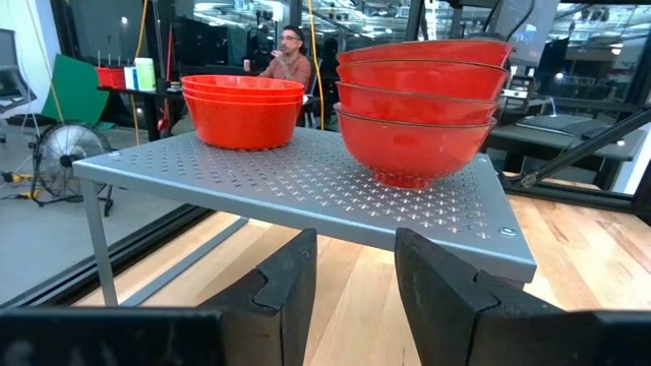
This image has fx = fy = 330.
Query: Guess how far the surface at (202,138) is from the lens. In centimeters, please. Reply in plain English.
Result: The estimated depth of the surface at (202,138) from the camera is 33.1 cm.
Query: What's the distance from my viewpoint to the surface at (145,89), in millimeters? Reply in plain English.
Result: From the viewpoint of this photo, the surface at (145,89) is 2563 mm away.
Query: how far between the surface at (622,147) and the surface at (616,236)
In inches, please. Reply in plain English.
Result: Going straight from the surface at (622,147) to the surface at (616,236) covers 25.0 in.
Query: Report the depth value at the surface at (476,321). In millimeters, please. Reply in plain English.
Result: The surface at (476,321) has a depth from the camera of 59 mm.
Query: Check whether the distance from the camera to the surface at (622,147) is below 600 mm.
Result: No
